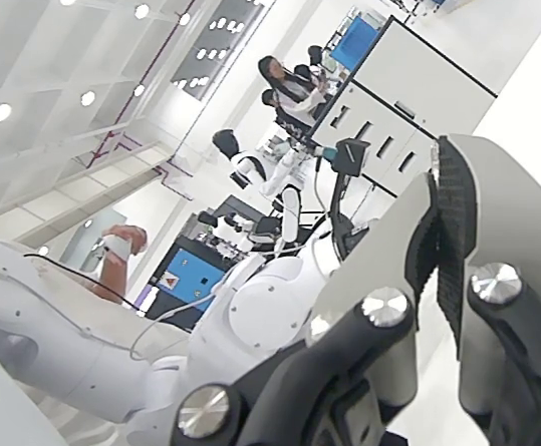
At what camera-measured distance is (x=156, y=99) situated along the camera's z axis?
646.2cm

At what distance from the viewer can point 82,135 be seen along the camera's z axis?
6195 mm

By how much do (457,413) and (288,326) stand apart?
0.652 ft

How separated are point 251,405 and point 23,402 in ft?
1.655

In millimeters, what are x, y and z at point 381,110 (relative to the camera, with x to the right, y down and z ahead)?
(551, -565, 2329)

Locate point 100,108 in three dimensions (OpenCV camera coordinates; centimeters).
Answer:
(-199.0, -139.5, 631.8)

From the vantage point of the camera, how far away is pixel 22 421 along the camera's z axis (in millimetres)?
495

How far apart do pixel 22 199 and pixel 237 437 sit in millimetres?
6632

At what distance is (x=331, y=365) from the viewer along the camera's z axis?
79 millimetres

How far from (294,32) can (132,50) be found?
1885 millimetres

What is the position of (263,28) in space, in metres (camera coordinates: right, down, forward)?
(-0.099, -2.444, 6.023)

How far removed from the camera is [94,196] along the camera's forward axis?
6324 mm

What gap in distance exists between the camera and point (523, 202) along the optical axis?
95mm

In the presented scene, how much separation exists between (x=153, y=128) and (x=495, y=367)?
22.131ft

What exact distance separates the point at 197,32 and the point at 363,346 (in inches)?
261.94

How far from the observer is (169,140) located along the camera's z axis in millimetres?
6539

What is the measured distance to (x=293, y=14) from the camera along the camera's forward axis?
5.901 meters

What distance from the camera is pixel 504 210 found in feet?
0.309
